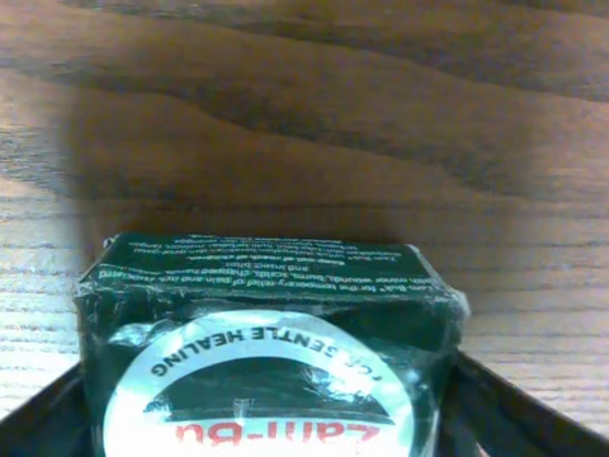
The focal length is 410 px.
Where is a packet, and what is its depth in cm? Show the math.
Location: (268, 343)
Endpoints: (81, 345), (456, 345)
Size in the image = 456 - 81 = 375 px
Actual size ≈ 6.2 cm
Distance from the camera = focal length · actual size / size in the image = 410 · 6.2 / 375 = 6.8 cm
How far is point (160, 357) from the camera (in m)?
0.066
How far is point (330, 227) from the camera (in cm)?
8.7
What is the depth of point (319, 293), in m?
0.067
